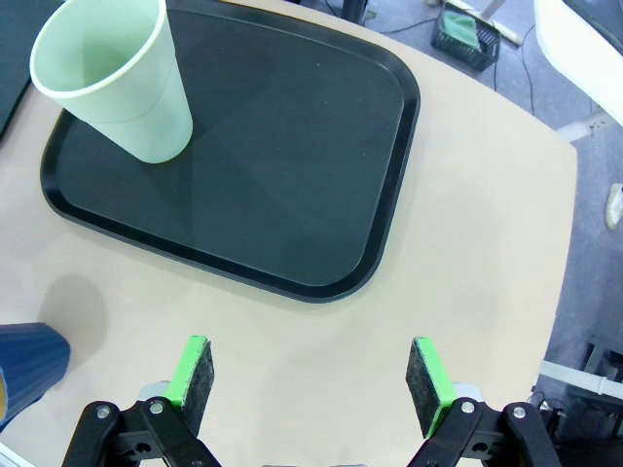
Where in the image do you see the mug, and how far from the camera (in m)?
[24, 365], 0.191 m

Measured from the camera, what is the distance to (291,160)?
1.030ft

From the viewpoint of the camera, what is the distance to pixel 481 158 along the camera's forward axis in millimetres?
347

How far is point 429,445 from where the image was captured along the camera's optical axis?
7.6 cm

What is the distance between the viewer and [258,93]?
0.315 metres

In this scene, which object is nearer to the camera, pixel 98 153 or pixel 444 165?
pixel 98 153

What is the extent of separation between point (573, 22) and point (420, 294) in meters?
0.592

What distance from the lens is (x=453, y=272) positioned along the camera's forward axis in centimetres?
33.1

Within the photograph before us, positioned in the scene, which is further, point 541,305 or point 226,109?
point 541,305

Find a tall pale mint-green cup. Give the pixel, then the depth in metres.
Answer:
(115, 77), 0.142 metres

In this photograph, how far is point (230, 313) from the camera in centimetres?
29.9

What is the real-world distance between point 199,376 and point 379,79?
1.072 ft

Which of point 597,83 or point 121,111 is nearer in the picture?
point 121,111

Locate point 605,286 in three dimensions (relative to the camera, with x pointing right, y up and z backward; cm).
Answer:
(155.8, -23.7, -138.4)

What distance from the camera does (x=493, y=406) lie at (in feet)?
1.074

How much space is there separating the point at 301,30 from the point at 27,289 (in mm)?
392

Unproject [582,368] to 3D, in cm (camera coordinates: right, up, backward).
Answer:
(138.8, -65.0, -133.5)

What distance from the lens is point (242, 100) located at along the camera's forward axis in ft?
1.027

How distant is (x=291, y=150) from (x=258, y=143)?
0.102ft
